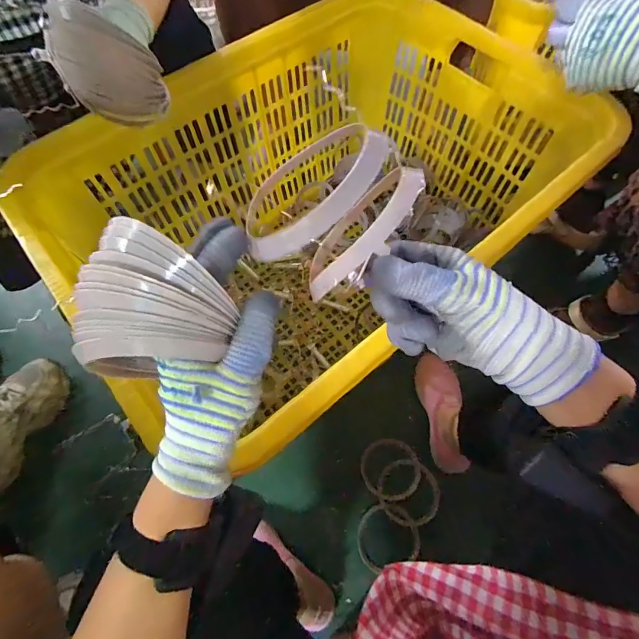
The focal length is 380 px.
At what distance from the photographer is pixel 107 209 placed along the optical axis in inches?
27.19

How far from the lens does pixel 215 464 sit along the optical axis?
0.779 feet

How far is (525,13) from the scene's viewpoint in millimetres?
750

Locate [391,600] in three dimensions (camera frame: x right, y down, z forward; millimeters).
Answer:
(74, 288, 388)

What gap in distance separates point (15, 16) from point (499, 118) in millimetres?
845

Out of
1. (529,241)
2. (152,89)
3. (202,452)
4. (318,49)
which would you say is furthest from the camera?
(529,241)

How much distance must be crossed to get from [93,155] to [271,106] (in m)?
0.368

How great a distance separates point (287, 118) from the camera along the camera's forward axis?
0.850 m

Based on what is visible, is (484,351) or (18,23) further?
(18,23)

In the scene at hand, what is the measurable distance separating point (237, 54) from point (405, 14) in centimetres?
34.8

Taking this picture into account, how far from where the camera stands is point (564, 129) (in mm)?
667

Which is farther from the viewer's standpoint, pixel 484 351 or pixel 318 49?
pixel 318 49

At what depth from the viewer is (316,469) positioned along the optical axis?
74.0cm

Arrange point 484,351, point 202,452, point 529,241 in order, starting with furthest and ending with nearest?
point 529,241 > point 484,351 > point 202,452

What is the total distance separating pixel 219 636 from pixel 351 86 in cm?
103.3

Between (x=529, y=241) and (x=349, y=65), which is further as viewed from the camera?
(x=529, y=241)

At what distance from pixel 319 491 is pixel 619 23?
0.779m

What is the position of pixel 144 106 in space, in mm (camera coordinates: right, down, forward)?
(-218, -267, 475)

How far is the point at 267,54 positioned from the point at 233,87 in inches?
3.43

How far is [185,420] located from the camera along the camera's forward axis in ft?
0.760

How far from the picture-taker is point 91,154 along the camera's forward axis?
62.5 cm

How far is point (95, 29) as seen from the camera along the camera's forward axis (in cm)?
38.4

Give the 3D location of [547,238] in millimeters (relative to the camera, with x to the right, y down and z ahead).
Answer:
(566, -200, 943)
